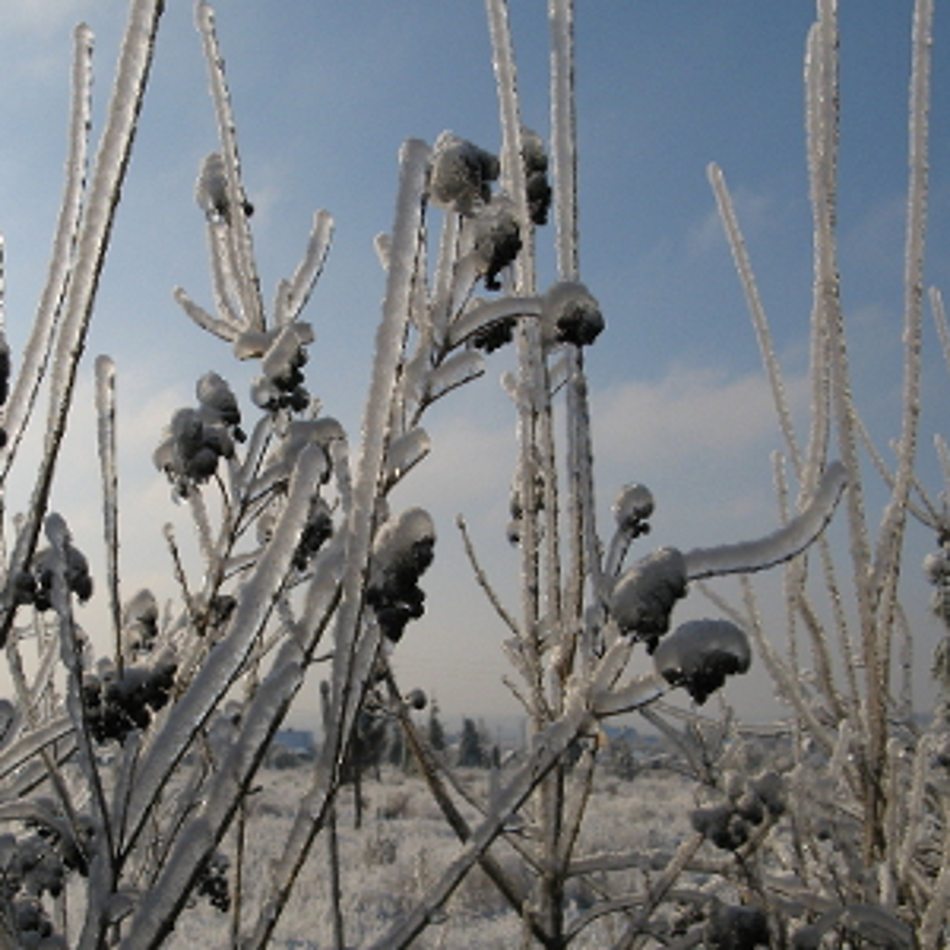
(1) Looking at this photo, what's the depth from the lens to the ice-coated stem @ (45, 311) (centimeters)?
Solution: 34.7 centimeters.
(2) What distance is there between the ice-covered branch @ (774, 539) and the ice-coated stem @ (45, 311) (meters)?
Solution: 0.217 meters.
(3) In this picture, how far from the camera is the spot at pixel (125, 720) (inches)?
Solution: 16.2 inches.
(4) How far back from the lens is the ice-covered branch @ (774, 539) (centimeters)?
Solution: 33.9 centimeters.
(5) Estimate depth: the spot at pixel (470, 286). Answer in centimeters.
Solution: 37.5 centimeters.
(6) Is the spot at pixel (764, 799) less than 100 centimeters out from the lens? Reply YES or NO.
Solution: YES.
